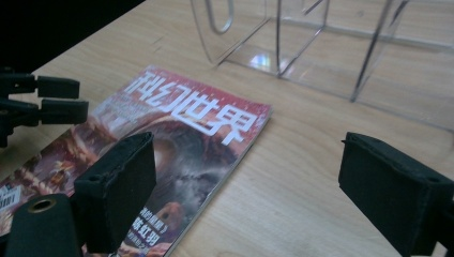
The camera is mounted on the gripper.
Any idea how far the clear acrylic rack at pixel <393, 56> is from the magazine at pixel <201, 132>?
Around 22.1cm, point to point.
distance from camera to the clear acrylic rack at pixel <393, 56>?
It's 24.9cm away.
